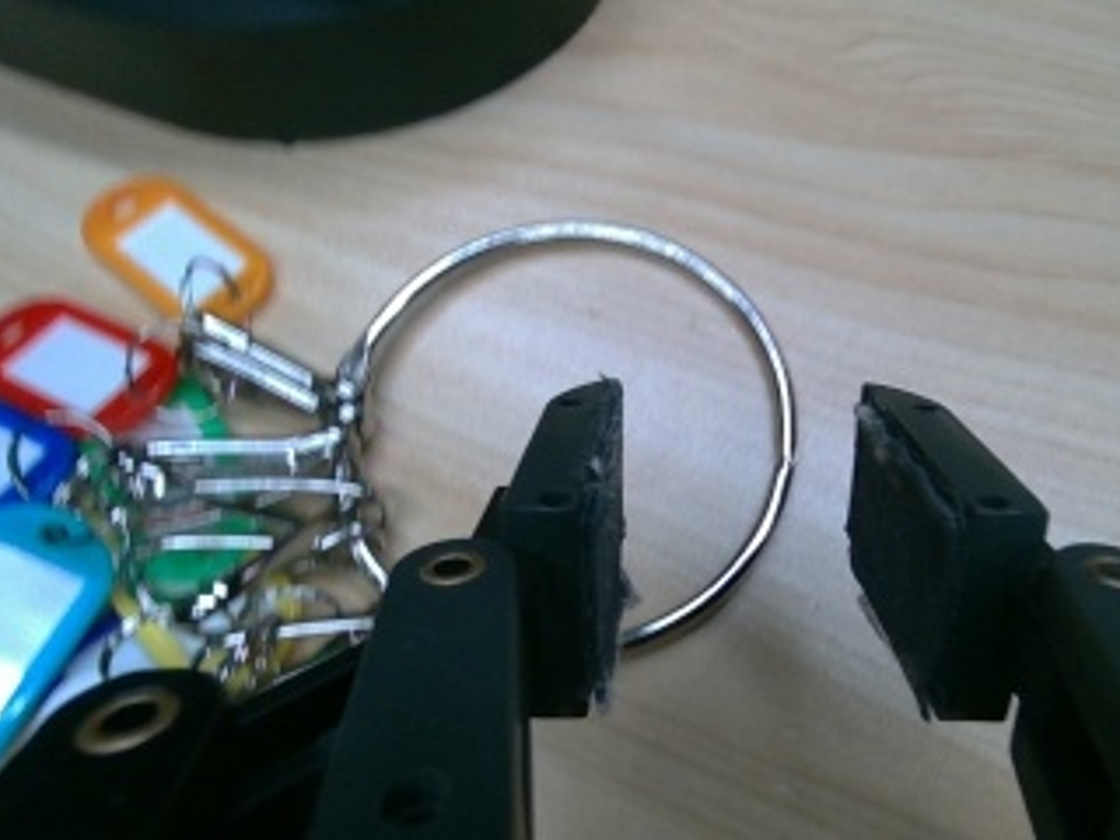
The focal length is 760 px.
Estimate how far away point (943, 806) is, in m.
0.119
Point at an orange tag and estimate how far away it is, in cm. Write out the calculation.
Position in the image: (176, 253)
Edge pixels: (144, 293), (210, 211)
Size in the image = √((210 - 144)² + (293 - 211)²) = 105 px
Physical size ≈ 2.2 cm
Distance from the camera = focal length · physical size / size in the image = 760 · 2.2 / 105 = 15.9 cm
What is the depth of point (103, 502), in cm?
12.0
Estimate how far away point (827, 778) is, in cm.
12.0
